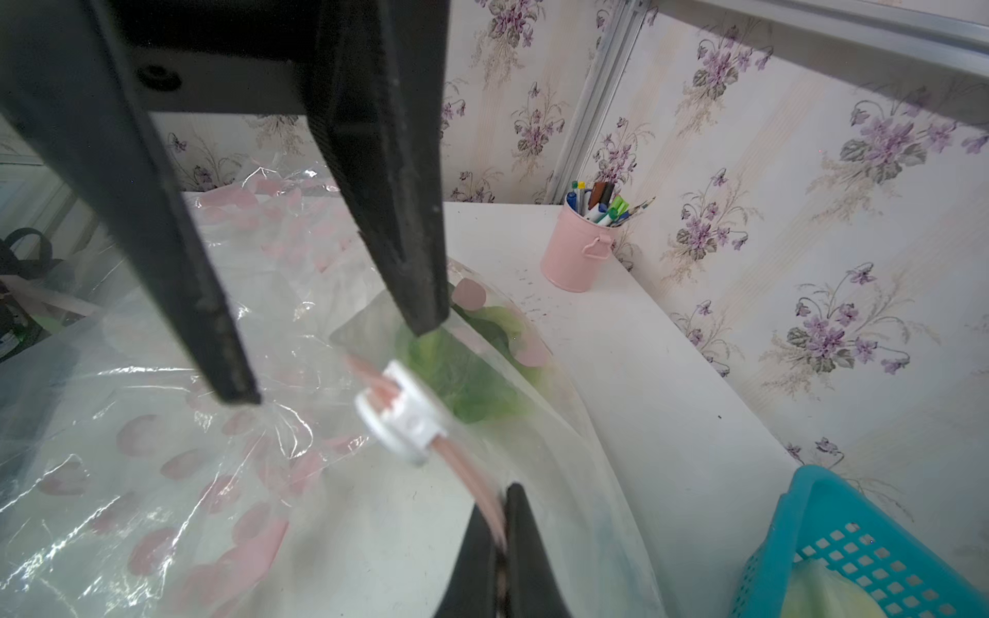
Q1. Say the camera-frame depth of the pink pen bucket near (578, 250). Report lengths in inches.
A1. around 20.1 inches

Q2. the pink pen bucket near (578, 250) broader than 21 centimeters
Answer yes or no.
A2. no

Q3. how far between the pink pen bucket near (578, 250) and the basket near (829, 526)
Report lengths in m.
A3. around 0.371 meters

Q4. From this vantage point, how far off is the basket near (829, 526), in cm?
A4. around 29.6 centimeters

